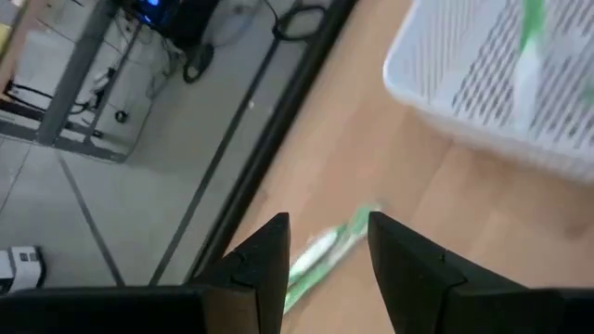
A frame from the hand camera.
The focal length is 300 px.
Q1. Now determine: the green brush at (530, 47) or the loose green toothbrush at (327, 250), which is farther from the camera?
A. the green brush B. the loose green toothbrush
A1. B. the loose green toothbrush

